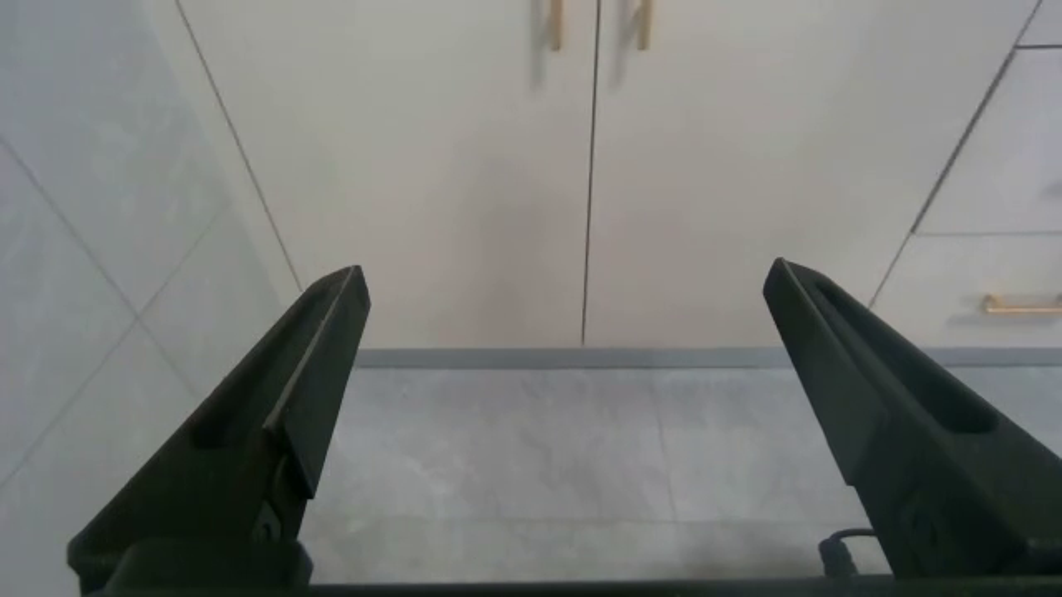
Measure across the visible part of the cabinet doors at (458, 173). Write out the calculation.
Physical size ≈ 34.7 cm
Endpoints: (256, 173), (588, 173)
Size in the image = 588 − 256 = 332 px
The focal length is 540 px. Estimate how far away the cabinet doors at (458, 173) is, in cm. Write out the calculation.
Depth = focal length × physical size / size in the image = 540 × 34.7 / 332 = 56.4 cm
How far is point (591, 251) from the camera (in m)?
0.636
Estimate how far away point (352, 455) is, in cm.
75.5
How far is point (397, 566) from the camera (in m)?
0.661
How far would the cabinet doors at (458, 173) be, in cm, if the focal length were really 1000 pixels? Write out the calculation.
Depth = focal length × physical size / size in the image = 1000 × 34.7 / 332 = 104.5 cm
